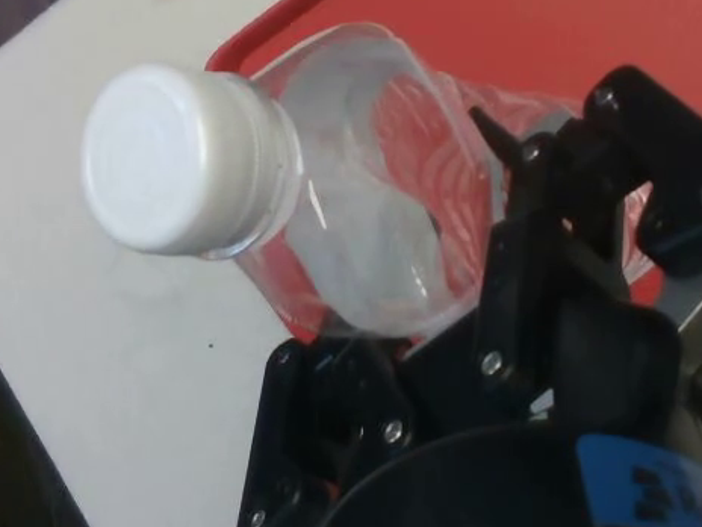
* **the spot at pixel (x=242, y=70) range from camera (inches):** 21.9
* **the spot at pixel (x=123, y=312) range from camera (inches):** 24.3
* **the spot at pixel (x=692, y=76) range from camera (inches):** 18.6
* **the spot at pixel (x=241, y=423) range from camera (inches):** 23.7
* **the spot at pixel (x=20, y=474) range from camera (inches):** 65.7
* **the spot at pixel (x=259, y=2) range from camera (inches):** 21.5
